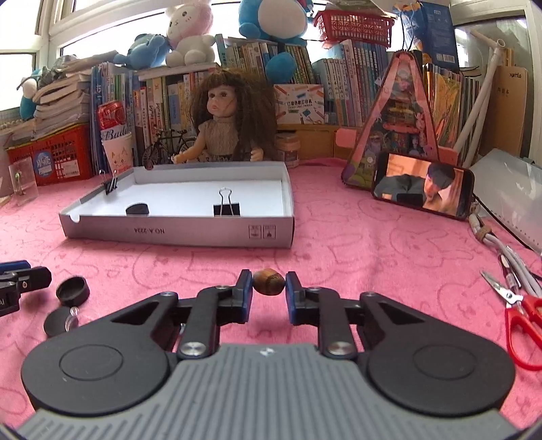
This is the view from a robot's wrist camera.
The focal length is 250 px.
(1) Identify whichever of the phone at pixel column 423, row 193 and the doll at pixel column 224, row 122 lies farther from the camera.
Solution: the doll
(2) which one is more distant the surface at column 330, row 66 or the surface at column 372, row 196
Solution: the surface at column 330, row 66
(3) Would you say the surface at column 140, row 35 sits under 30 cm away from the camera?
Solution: no
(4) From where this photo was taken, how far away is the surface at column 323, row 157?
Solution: roughly 59.1 cm
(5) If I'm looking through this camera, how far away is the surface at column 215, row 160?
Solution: roughly 52.7 cm
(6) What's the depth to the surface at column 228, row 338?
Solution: roughly 15.8 cm
